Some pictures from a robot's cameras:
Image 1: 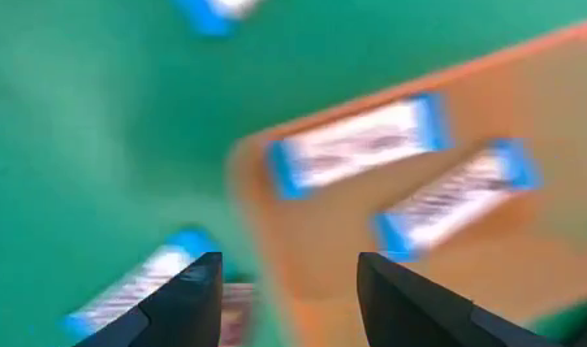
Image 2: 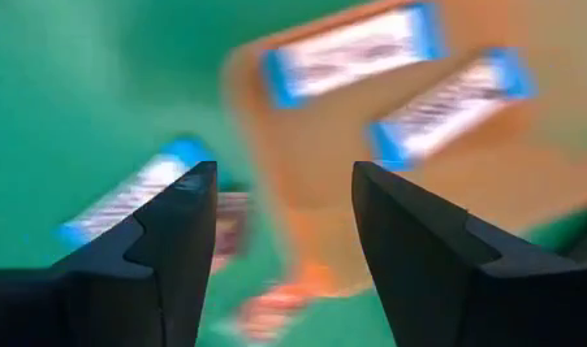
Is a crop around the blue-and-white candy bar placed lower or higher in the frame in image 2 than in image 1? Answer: Higher
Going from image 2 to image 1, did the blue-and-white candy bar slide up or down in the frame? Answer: Down
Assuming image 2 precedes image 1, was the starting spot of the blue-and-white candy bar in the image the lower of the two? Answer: No
